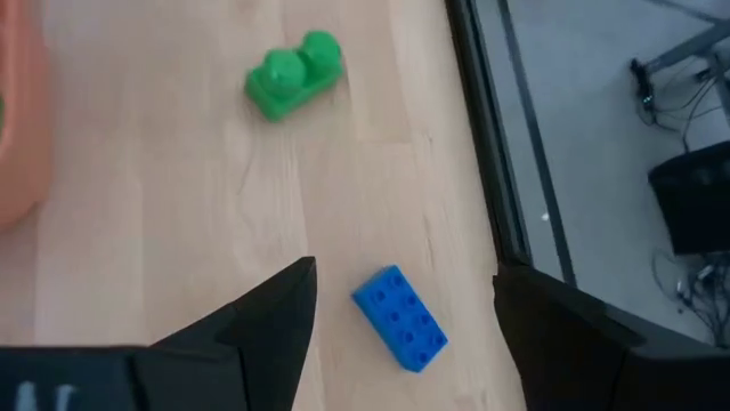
Can you tell if the green two-stud brick at (292, 75) is more than 17 cm away from the camera?
Yes.
Can you tell if the spot at (308, 280) is more than 20 cm away from the camera?
No.
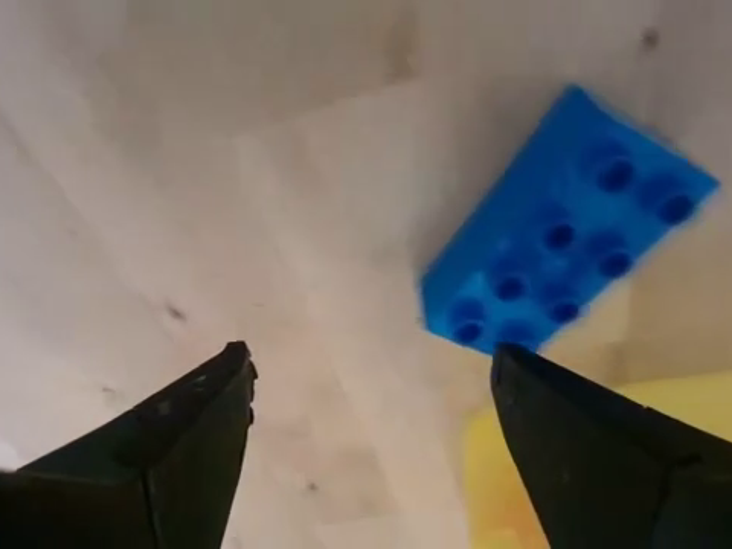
Can you tell if the spot at (14, 130) is more than 20 cm away from the camera?
No.
Can you tell if the spot at (453, 439) is more than 10 cm away from the camera?
Yes.
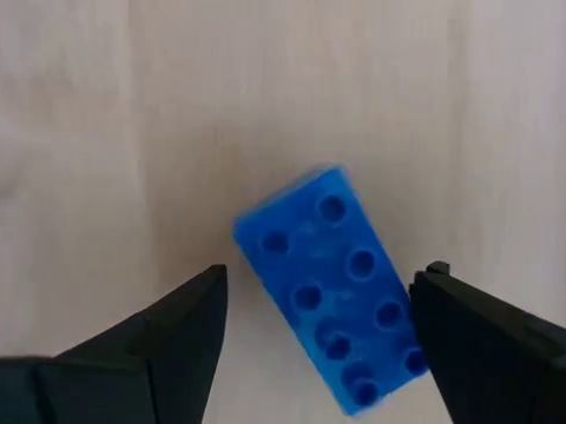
Can you tell if the spot at (486, 401) is more than 3 cm away from the camera?
Yes.
Can you tell if the blue block at (335, 303) is more than 5.8 cm away from the camera?
Yes.
